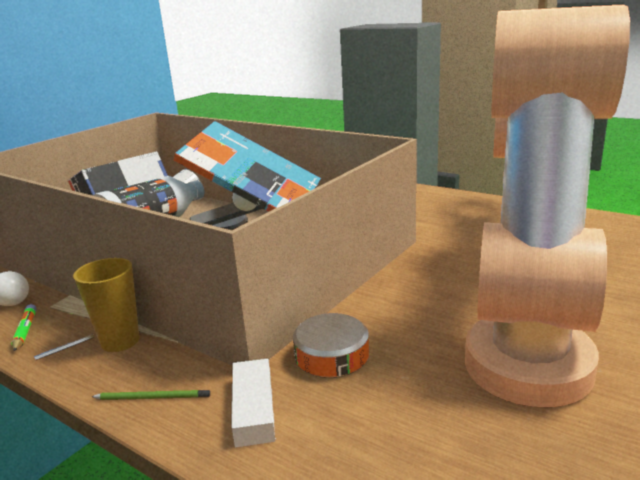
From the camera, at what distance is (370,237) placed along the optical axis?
0.80m

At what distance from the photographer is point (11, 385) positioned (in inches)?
26.29

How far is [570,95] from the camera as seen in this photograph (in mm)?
506

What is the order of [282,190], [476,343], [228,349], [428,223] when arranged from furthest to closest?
[428,223] > [282,190] > [228,349] > [476,343]

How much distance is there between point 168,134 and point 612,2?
2720 millimetres

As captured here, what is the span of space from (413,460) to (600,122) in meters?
3.17

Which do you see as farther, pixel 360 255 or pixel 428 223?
pixel 428 223

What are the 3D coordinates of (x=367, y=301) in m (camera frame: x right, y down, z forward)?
(0.064, 0.082, 0.761)

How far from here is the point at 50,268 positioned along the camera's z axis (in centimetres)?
83.2

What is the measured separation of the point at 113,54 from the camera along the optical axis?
1.36 m

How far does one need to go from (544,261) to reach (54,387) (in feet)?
1.75

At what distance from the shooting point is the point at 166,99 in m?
1.51

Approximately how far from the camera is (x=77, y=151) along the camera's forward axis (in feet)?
3.46

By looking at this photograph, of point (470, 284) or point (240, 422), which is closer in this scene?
point (240, 422)

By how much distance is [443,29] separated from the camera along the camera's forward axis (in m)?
2.31

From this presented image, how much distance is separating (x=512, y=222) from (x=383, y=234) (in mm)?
299

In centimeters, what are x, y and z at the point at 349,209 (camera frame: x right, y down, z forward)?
(3.8, -3.9, 73.6)

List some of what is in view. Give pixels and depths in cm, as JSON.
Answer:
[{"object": "book", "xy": [245, 167], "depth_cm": 85.2}, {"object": "cup", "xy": [110, 302], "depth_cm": 65.5}]
